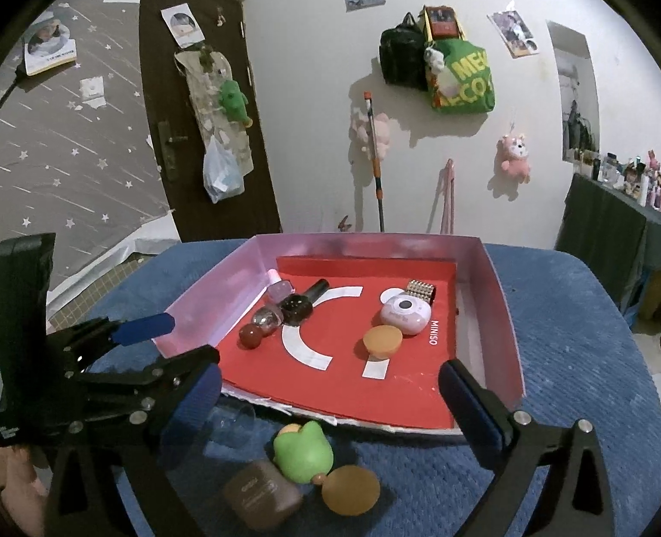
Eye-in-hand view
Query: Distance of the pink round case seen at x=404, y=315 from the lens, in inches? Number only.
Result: 10.0
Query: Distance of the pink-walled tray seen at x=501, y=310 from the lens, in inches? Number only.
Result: 7.2
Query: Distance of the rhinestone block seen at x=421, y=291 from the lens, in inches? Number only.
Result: 11.0
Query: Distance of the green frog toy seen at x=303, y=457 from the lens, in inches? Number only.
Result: 5.4
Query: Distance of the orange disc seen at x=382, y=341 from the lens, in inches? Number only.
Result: 9.3
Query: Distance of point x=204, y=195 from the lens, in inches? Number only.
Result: 42.0
